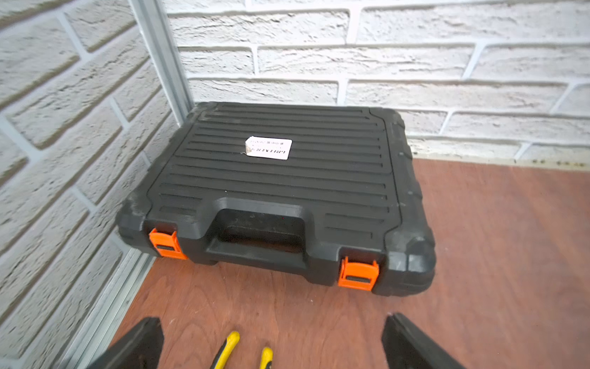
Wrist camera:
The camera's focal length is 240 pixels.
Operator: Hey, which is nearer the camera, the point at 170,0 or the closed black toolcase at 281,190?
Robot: The closer one is the closed black toolcase at 281,190.
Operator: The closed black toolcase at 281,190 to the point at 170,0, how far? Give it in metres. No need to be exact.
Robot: Best guess: 0.34 m.
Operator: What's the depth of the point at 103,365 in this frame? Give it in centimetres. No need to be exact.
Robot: About 6 cm from the camera.
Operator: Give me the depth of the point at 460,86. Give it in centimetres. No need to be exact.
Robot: It's about 39 cm away.
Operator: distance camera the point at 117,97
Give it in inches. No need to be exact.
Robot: The depth is 12 in.
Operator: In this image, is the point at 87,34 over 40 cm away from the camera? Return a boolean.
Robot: false
